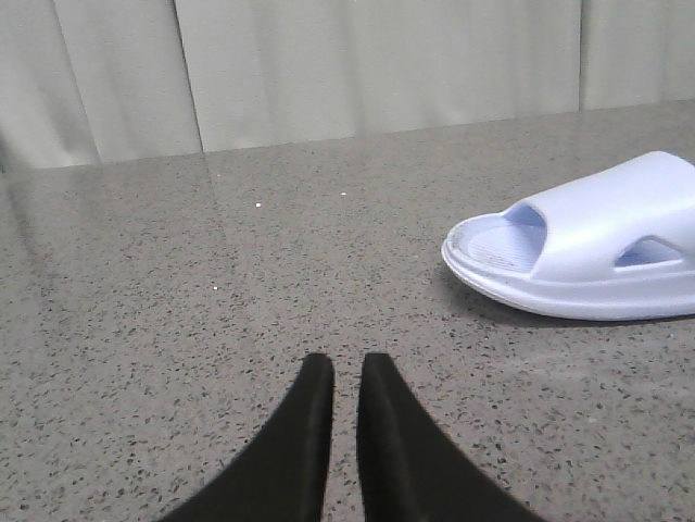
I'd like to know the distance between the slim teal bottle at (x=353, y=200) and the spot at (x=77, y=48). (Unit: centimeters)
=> slim teal bottle not visible
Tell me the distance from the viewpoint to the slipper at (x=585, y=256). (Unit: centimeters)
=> approximately 24.5 cm
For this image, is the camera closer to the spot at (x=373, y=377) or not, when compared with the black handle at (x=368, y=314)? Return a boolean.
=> not in frame
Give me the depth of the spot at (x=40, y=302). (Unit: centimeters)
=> approximately 33.4 cm
